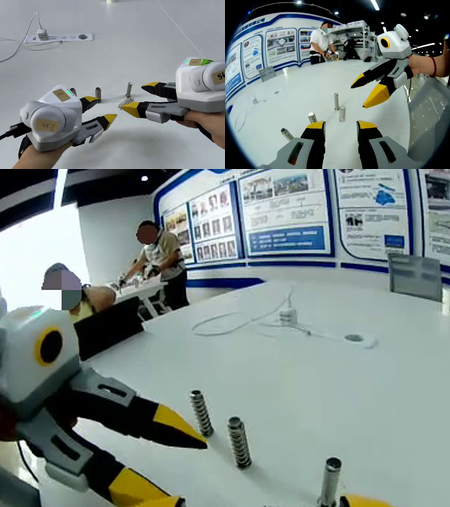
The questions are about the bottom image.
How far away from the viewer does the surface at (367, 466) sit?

That's 7.3 in.

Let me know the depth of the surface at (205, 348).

The camera is 21.1 in from the surface at (205, 348).

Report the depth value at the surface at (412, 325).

Somewhere near 19.9 in.

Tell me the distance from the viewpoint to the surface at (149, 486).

Estimated at 5.1 in.

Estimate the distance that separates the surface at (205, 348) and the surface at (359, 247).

79.9 in

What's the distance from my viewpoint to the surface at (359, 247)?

Estimated at 75.4 in.

